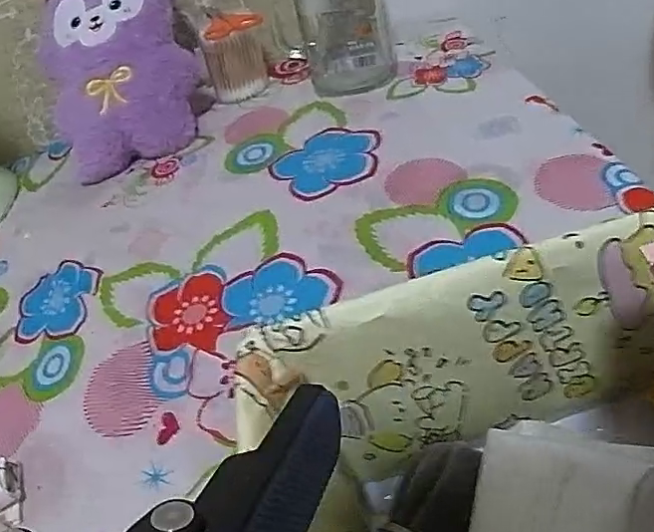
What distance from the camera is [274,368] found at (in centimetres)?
17.9

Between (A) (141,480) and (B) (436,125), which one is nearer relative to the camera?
(A) (141,480)

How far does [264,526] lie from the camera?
8.5cm

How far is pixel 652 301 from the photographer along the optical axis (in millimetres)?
189

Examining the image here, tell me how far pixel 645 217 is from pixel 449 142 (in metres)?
0.260

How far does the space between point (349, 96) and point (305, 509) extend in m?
0.461

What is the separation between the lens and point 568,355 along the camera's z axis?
0.198m

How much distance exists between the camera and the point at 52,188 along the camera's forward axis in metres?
0.545

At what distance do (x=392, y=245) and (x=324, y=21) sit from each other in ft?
0.751

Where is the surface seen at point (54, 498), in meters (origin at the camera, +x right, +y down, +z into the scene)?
(-0.149, 0.116, 0.280)

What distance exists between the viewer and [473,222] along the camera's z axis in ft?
1.152

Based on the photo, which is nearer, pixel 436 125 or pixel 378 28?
pixel 436 125

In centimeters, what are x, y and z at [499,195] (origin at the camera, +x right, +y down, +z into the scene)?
(10.5, -4.3, 36.4)

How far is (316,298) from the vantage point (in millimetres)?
338

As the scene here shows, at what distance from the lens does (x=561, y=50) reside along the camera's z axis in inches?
26.71

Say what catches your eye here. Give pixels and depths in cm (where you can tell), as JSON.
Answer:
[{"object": "purple plush toy", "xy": [119, 57], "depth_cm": 48.4}, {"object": "floral tablecloth", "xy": [314, 226], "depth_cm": 38.6}, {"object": "glass jar", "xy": [343, 17]}]

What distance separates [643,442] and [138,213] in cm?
38.3

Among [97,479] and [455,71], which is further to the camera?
[455,71]
